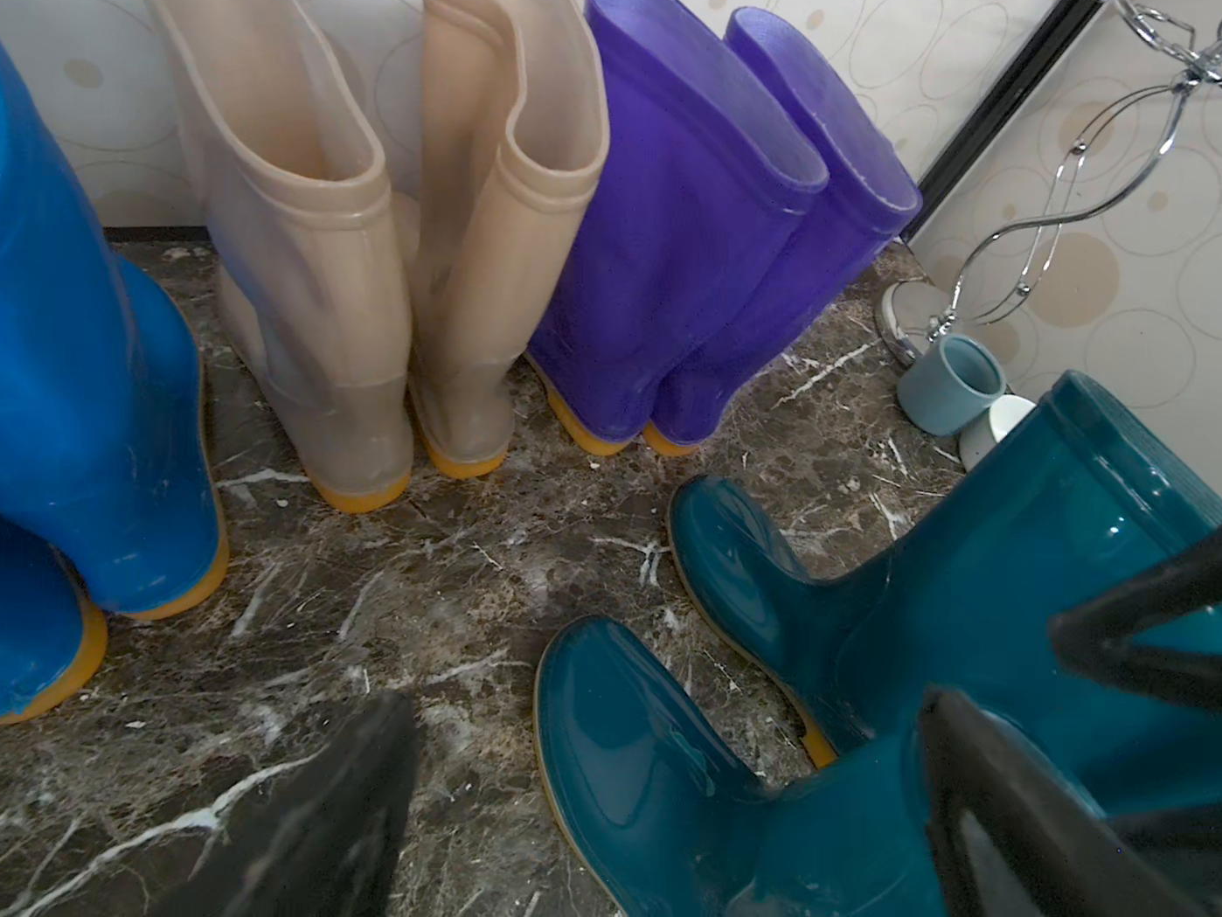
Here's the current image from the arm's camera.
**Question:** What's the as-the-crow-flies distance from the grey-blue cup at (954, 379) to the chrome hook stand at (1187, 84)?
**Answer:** About 27.9 centimeters

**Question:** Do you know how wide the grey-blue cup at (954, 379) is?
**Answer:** About 10.4 centimeters

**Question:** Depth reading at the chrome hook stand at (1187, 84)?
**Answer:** About 47.2 centimeters

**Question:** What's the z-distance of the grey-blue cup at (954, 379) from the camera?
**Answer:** About 55.8 centimeters

